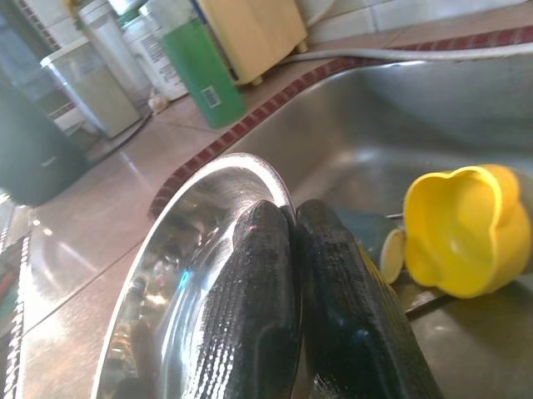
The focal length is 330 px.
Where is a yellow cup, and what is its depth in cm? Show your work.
Location: (467, 222)
Opposite edges: (465, 167), (470, 296)
Apparent size = √((470 - 465)² + (296 - 167)²) = 129 px
Physical size ≈ 10.5 cm
Distance from the camera = focal length × physical size / apparent size = 330 × 10.5 / 129 = 26.9 cm
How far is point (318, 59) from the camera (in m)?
0.506
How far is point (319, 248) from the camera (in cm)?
7.4
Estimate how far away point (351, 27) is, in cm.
50.8
